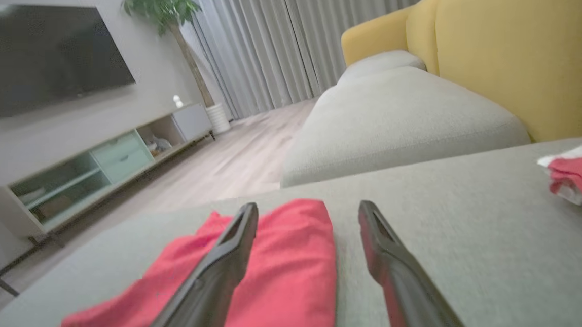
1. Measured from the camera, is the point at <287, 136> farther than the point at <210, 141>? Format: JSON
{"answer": false}
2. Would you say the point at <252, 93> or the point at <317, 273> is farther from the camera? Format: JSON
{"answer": "point at <252, 93>"}
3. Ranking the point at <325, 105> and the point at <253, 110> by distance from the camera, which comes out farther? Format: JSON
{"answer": "point at <253, 110>"}
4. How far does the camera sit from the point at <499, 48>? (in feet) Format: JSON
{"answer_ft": 1.9}
